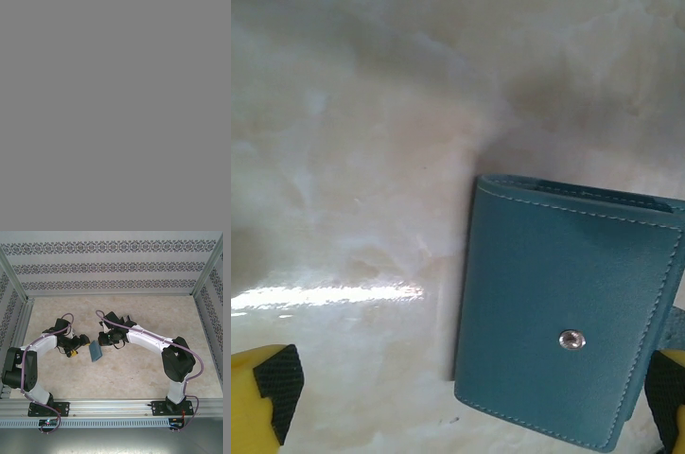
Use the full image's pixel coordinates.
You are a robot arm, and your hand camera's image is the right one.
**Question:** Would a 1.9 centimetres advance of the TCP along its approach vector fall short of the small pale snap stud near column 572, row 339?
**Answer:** Yes

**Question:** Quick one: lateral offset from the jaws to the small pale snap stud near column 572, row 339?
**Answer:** I'd say 3.6 centimetres to the right.

